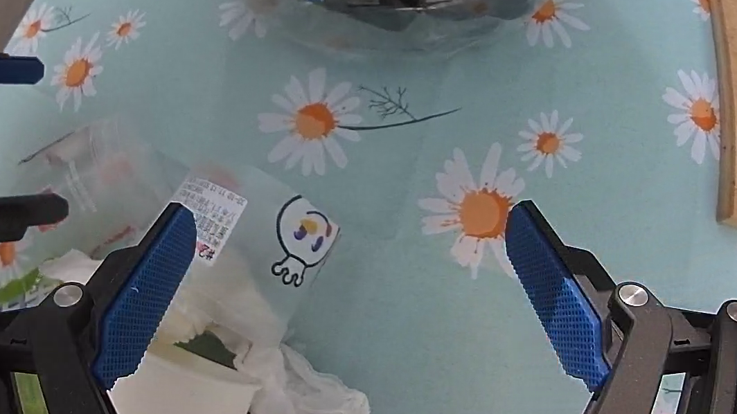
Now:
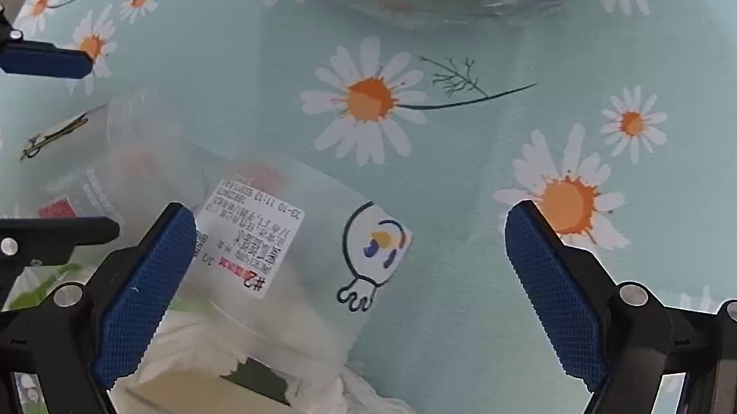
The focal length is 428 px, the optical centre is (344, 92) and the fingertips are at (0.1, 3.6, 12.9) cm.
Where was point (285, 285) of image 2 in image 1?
[231, 258]
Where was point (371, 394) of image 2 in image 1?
[308, 368]
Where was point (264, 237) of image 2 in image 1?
[216, 219]
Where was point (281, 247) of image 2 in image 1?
[228, 226]
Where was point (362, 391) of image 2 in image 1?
[300, 365]
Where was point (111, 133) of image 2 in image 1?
[95, 143]
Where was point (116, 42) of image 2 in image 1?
[102, 66]
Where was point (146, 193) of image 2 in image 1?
[124, 193]
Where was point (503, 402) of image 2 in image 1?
[430, 386]
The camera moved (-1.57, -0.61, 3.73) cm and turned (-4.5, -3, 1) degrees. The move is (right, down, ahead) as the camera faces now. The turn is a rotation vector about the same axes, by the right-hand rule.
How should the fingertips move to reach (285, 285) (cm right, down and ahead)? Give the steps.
Match in image 1: (231, 258)
Lens distortion: large, but it mostly cancels out here
Without the rotation = (231, 258) rotated by (4.5, 3, -1) degrees = (260, 220)
Parallax in y = 220 − 285 = -65 px
Pixels from centre = 220 − 92 = 128 px
Depth = (focal length × move down − pixels from centre × move ahead) ÷ parallax = (428 × (-0.61) − 128 × 3.73) ÷ (-65) = (-261.08 − 477.44) ÷ (-65) = -738.52 ÷ (-65) = 11.4 cm
Right of the camera ≈ -1.7 cm
Down from the camera ≈ 5.6 cm
Offset = (right, down, depth) − fingertips = (-1.7, 5.6, 11.4) − (0.1, 3.6, 12.9) = (-1.8, 2.0, -1.5) cm
Between the fingers? maybe
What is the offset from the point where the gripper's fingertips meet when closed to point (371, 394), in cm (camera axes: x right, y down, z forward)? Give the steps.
Match in image 1: (308, 368)
Lens distortion: too large to triangulate
Estimated depth ≈ 13.9 cm
Right of the camera ≈ 1.1 cm
Down from the camera ≈ 12.1 cm
Offset = (right, down, depth) − fingertips = (1.1, 12.1, 13.9) − (0.1, 3.6, 12.9) = (1.0, 8.5, 1.0) cm
Between the fingers? no
